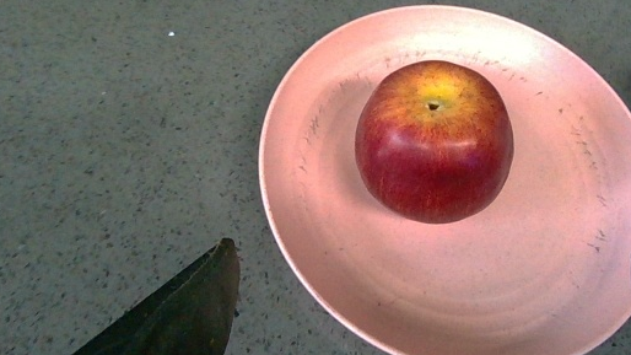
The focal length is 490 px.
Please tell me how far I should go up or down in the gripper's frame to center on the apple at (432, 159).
38 mm down

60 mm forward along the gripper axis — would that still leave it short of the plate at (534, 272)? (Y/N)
Y

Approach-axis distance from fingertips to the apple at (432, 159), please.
108 mm

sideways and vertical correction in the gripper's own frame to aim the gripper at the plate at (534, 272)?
70 mm right, 113 mm down

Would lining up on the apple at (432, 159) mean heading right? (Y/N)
Y

